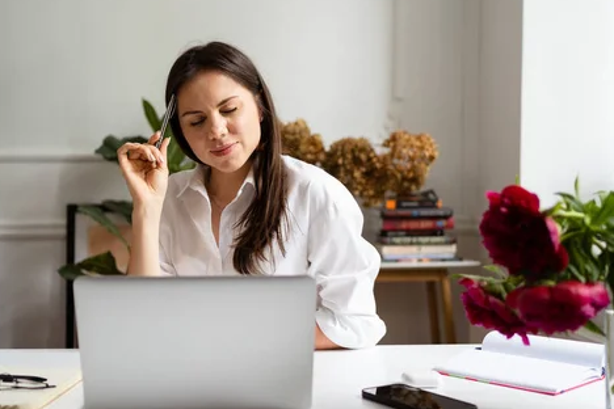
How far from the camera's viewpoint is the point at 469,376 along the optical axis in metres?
1.44

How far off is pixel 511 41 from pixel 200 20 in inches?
47.9

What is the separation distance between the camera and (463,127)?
360 cm

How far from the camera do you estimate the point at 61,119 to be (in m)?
3.42

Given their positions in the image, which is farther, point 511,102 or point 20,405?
point 511,102

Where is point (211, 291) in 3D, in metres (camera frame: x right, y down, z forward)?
(-0.13, 0.12, 1.15)

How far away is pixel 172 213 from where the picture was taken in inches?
86.4

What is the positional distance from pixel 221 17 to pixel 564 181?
1.48 m

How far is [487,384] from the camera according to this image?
1399 mm

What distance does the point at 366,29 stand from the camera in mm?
3526

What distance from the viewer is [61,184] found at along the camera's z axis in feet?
11.2

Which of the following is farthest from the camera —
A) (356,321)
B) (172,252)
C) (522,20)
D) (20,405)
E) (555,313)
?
(522,20)

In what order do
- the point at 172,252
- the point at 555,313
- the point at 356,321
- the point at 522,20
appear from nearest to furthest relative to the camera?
the point at 555,313, the point at 356,321, the point at 172,252, the point at 522,20

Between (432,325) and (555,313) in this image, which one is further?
(432,325)

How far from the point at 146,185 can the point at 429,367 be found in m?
0.78

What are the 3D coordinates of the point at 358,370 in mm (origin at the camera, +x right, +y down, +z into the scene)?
(91, 290, 1508)

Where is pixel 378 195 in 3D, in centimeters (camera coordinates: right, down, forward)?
(27, -3, 323)

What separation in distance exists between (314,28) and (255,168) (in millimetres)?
1532

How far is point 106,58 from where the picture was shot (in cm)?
343

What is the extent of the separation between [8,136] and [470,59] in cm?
189

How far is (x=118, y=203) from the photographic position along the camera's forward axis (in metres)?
3.25

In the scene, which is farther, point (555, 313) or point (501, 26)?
point (501, 26)

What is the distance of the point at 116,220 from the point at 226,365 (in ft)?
7.63
